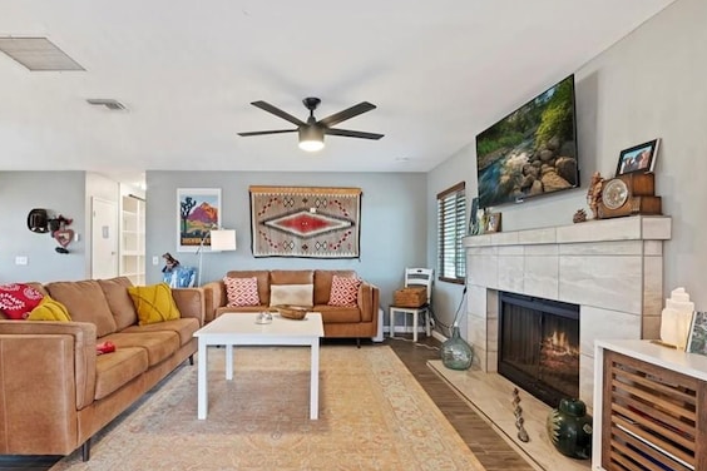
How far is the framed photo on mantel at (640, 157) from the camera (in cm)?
212.5
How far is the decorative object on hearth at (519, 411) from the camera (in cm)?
263.9
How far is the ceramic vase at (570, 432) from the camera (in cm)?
216.2
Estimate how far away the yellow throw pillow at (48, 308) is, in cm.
260.2
